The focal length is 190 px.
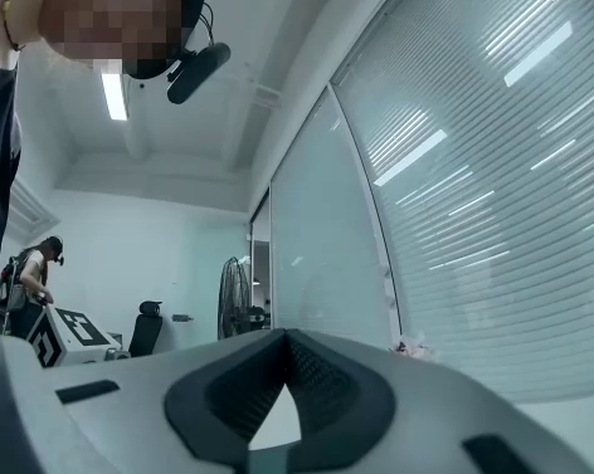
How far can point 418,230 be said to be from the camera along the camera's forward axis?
0.51 metres

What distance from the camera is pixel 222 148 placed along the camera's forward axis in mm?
2566

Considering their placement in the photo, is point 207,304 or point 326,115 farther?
point 207,304

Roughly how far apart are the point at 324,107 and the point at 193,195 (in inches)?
80.43

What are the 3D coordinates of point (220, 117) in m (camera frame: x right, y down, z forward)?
(-0.962, -1.555, 2.104)

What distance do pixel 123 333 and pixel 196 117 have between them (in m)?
2.72

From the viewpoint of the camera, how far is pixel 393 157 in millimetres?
604

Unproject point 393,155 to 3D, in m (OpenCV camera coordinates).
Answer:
(0.340, -0.285, 0.605)

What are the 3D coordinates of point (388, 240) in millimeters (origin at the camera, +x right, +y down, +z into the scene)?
(302, 12, 601)

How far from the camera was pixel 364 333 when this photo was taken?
638mm

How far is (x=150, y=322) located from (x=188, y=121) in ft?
8.02

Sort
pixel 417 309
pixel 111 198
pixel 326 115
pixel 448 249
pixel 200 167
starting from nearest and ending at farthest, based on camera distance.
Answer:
pixel 448 249 → pixel 417 309 → pixel 326 115 → pixel 111 198 → pixel 200 167

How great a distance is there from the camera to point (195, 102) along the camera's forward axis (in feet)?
6.03

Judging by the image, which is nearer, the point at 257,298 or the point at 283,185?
the point at 283,185

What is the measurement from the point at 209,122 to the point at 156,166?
3.324 feet

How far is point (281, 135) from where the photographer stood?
168.5cm

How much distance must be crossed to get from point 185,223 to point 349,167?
2.10 m

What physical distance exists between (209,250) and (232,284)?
121.7 centimetres

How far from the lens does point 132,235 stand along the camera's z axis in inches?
71.19

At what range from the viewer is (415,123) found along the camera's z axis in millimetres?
517

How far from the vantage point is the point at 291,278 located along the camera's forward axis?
1.22 meters

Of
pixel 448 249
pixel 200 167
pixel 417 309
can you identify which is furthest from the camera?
pixel 200 167

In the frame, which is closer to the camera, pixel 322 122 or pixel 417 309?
pixel 417 309
